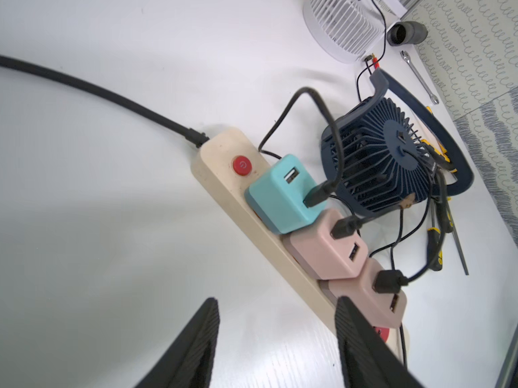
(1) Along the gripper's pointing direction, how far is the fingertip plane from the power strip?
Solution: 0.10 m along the approach axis.
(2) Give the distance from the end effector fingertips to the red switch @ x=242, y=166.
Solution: I'd put it at 0.11 m.
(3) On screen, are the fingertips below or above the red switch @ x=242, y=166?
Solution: The fingertips appear below the red switch @ x=242, y=166 in the picture.
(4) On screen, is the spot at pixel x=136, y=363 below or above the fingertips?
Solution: The spot at pixel x=136, y=363 appears below the fingertips in the photo.
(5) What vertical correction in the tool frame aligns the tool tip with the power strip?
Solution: Roughly 0.02 m up.
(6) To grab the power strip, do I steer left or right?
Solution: Pretty sure it's left.
